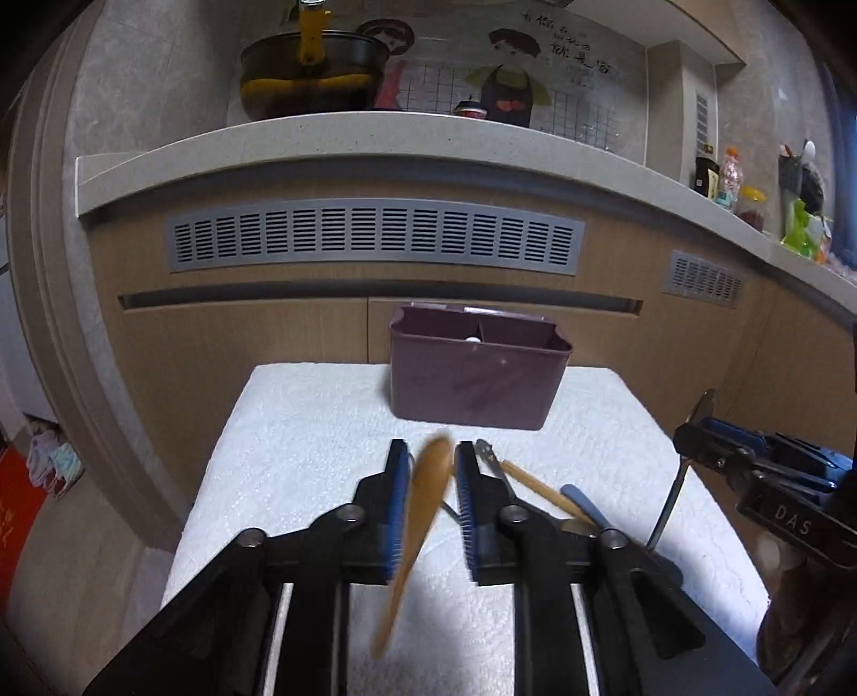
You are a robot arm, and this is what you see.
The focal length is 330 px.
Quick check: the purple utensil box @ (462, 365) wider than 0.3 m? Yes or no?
No
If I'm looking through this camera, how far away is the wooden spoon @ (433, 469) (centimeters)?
12.5
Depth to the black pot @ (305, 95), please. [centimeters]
40.0
